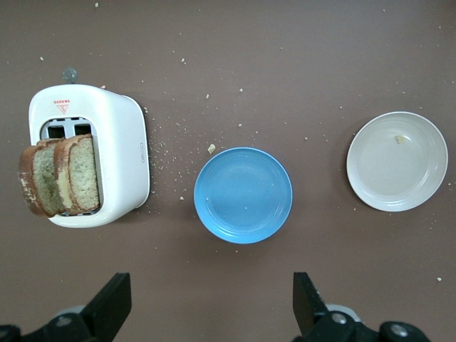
Locate the bread slice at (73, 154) first; is the blue plate at (243, 187) on its left or right side in the image? Answer: right
If the white toaster were picked up and set down at the blue plate at (243, 187), which way would it have moved across the image: left or right? Answer: right
To get the white toaster onto the blue plate at (243, 187), is the required image direction down or up? Answer: down
If a person carried the blue plate at (243, 187) to the bread slice, would they be moving it farther from the camera or closer to the camera? Answer: closer
Is the width of the blue plate at (243, 187) larger than 110 millimetres? Answer: yes
